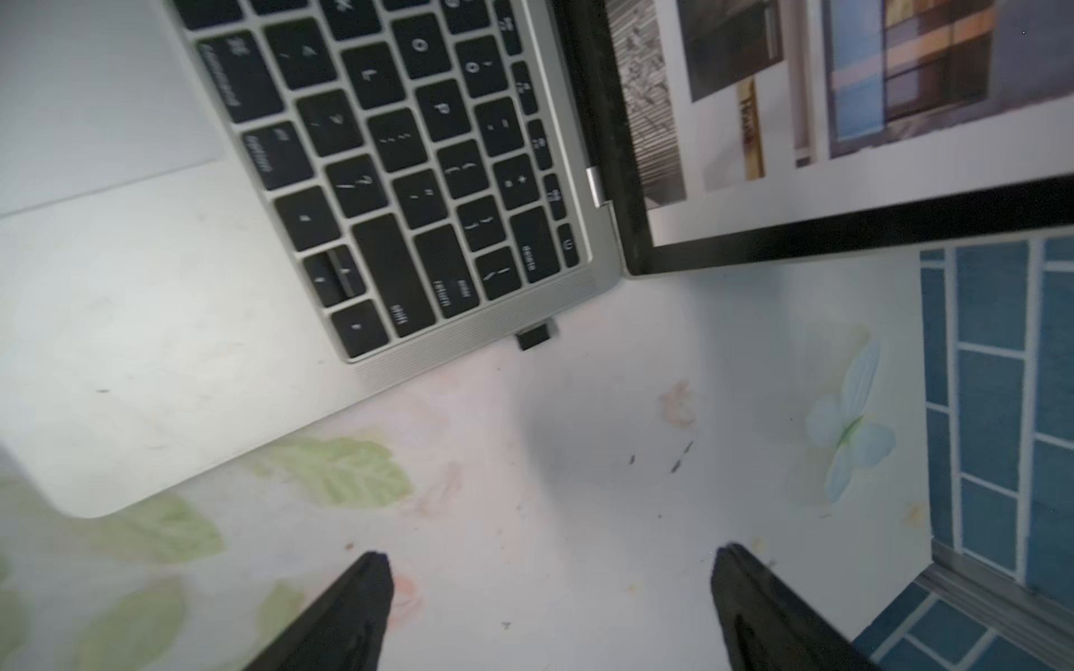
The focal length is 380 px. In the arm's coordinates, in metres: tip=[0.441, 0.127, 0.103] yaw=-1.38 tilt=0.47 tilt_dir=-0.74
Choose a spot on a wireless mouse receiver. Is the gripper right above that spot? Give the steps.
Wireless mouse receiver: pixel (537, 335)
Where the gripper would land: (472, 427)
Offset right in the image ≈ 0.029 m
Offset up in the image ≈ 0.039 m
Image right, in the arm's axes = (cos(yaw), sin(yaw)) = (cos(-1.38), sin(-1.38)) = (0.190, -0.982)
Image up, in the arm's axes = (-sin(yaw), cos(yaw)) = (0.982, 0.190)
Move = offset right × image right + offset up × image up = 0.029 × (0.190, -0.982) + 0.039 × (0.982, 0.190) = (0.044, -0.021) m
Target = tip + move = (0.441, 0.127) + (0.044, -0.021) = (0.485, 0.106) m
Distance to move = √(0.044² + (-0.021)²) = 0.049 m
Lined up (within 0.02 m)? 0.049 ≥ 0.02, so no
